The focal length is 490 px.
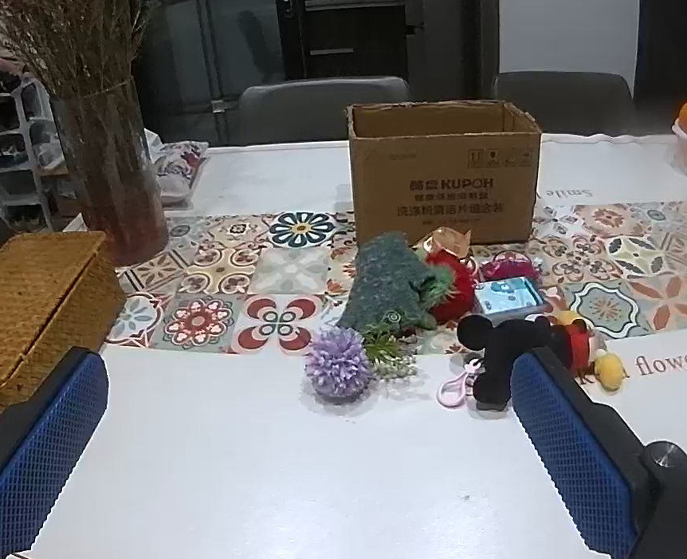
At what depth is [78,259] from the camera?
0.482 metres

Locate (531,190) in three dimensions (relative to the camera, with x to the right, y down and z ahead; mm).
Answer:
(236, -105, 572)

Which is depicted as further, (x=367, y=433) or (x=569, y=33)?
(x=569, y=33)

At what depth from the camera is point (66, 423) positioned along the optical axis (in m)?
0.090

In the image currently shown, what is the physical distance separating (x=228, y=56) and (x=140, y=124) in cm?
133.5

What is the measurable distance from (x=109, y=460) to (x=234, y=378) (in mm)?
148

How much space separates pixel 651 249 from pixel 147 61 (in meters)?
1.888

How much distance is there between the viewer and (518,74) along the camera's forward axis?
3.113 ft

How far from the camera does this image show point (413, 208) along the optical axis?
591mm

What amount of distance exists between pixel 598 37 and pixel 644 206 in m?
1.220

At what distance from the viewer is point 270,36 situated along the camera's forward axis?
1680mm

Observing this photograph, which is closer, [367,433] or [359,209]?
[367,433]

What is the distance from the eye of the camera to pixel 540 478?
354 mm

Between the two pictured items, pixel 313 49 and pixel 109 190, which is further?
pixel 313 49

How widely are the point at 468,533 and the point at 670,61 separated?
3.513 metres

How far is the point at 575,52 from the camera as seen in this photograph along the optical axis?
1.534 meters

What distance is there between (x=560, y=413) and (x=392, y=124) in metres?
0.626

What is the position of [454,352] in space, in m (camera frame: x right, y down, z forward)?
(0.111, 0.075, 0.478)

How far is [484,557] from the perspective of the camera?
0.306m

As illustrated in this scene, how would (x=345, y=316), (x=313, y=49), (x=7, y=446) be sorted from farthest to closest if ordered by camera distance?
(x=313, y=49) → (x=345, y=316) → (x=7, y=446)

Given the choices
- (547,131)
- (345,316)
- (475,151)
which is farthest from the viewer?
(547,131)

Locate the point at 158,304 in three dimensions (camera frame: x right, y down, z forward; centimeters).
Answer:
(-22.4, 3.4, 56.8)

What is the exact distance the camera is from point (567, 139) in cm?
90.7
